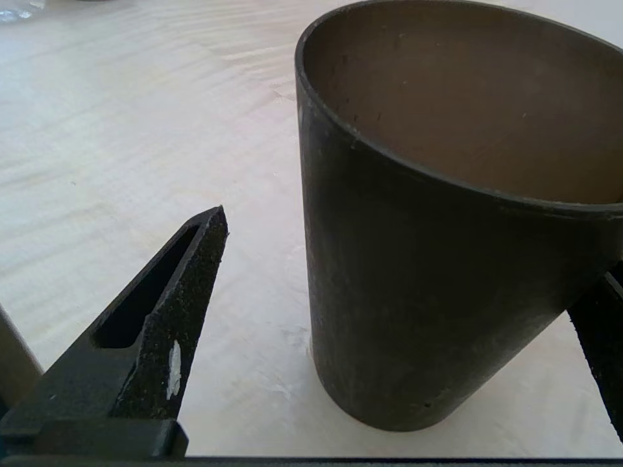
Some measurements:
The photo places the cup at [449, 272] at a depth of 8cm.
The estimated depth of point [19, 333] from the camera is 19cm.
Of point [478, 342] and point [171, 40], the one sitting further away is point [171, 40].
